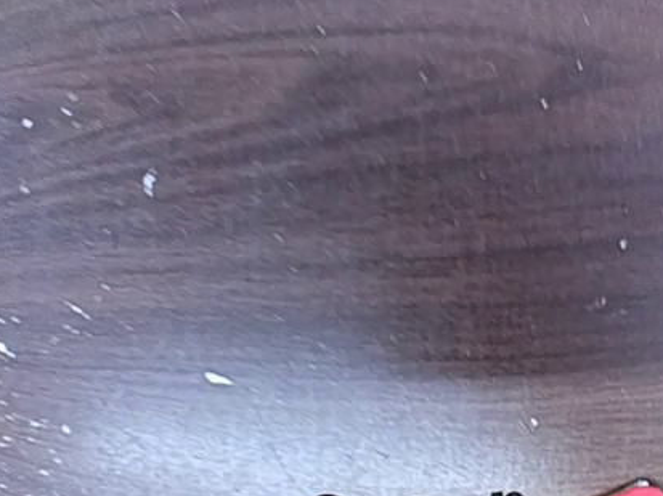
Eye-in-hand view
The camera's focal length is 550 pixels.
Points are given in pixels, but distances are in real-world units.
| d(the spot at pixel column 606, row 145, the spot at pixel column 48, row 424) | 226 millimeters |
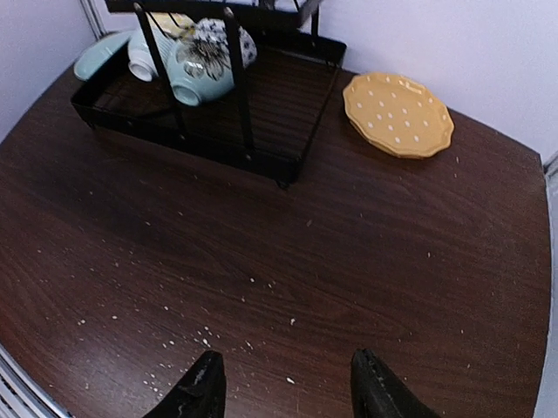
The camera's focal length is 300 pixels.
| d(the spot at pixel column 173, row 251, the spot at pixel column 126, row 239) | 71 millimeters |
